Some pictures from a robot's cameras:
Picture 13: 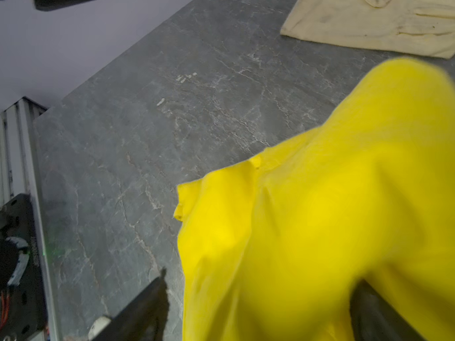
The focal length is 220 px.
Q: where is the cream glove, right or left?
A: Right.
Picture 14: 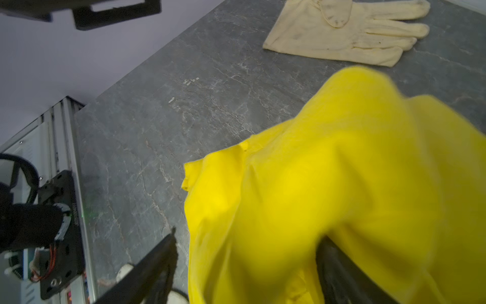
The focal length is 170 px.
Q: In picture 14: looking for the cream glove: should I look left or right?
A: Right.
